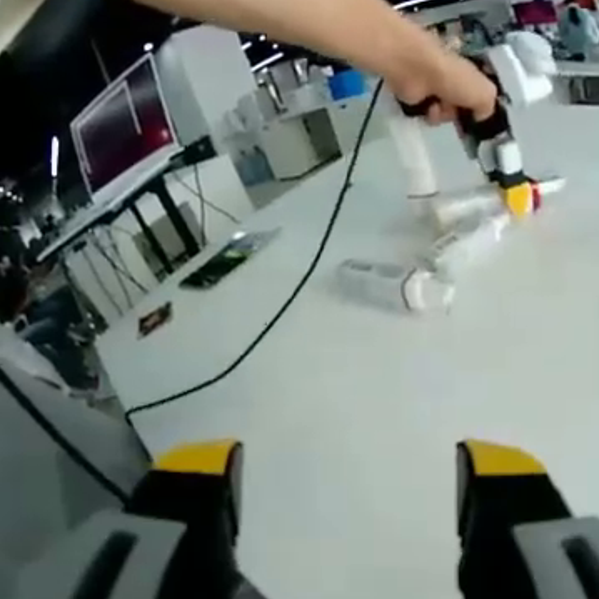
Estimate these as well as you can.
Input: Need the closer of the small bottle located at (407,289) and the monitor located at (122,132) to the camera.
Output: the small bottle
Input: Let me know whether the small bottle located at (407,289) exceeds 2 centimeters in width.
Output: yes
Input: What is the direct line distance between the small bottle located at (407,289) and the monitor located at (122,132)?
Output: 75.1 centimeters
